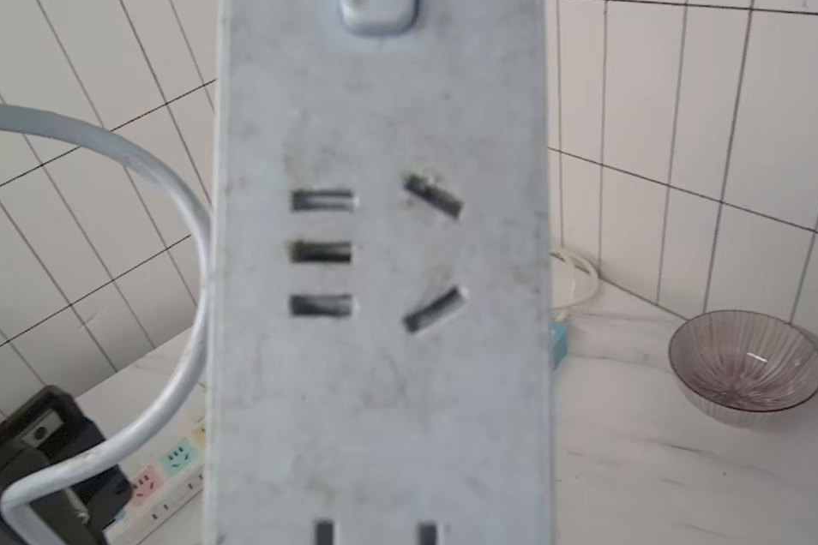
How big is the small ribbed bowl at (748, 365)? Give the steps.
True span ~ 10.8 cm
Edges: (716, 311), (777, 416)
Span in the image = sqrt((777 - 716)**2 + (416 - 311)**2) = 121 px
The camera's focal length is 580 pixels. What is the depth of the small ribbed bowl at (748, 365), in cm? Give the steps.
Depth = focal length * true span / span in the image = 580 * 10.8 / 121 = 51.8 cm
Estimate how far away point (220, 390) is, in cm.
7.4
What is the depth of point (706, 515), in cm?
47.7
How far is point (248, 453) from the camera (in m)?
0.073
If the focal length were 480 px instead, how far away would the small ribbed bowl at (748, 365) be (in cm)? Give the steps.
Depth = focal length * true span / span in the image = 480 * 10.8 / 121 = 42.8 cm
